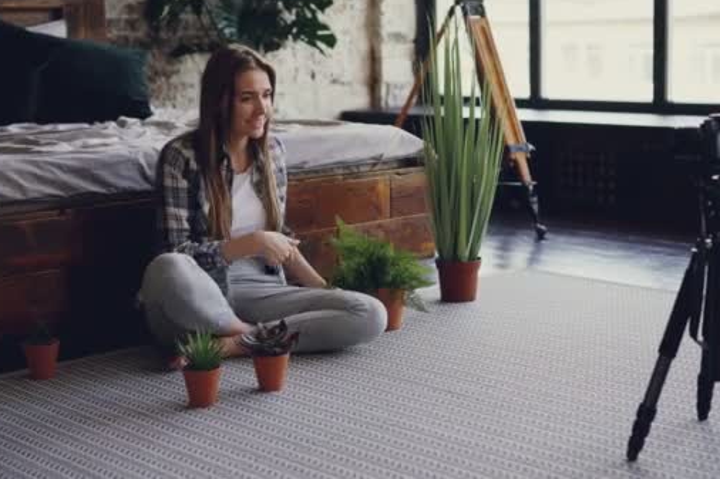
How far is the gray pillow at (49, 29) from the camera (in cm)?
552.7
